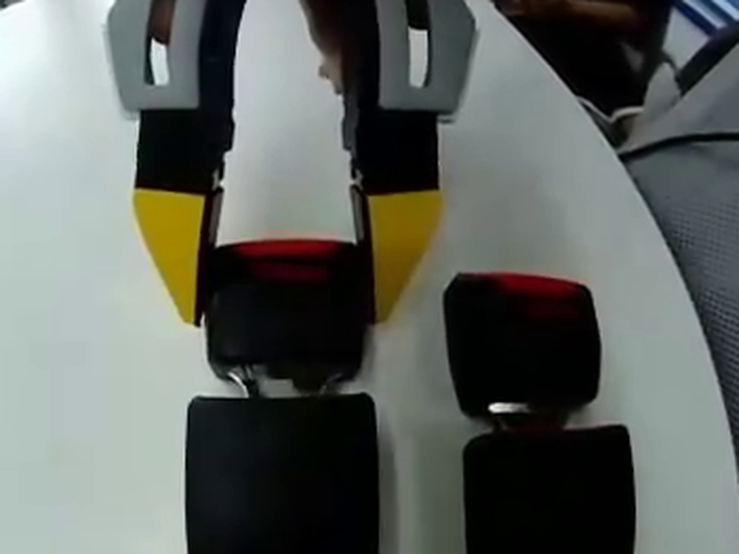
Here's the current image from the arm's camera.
**Question:** Range to the point at (150, 428) (m)?
**Answer:** 0.131 meters

**Question:** Which of these is closer to the viewer: the point at (260, 260) or the point at (632, 251)?
**Answer:** the point at (260, 260)

**Question:** Between the point at (251, 371) and the point at (102, 222), which is nearer the lens?
**Answer:** the point at (251, 371)

**Question:** How far do you reckon the point at (150, 428) is from the point at (620, 295) (m)?
**Answer:** 0.209 meters

**Question:** Say the depth of the point at (620, 295). In m, please.
**Answer:** 0.190 meters

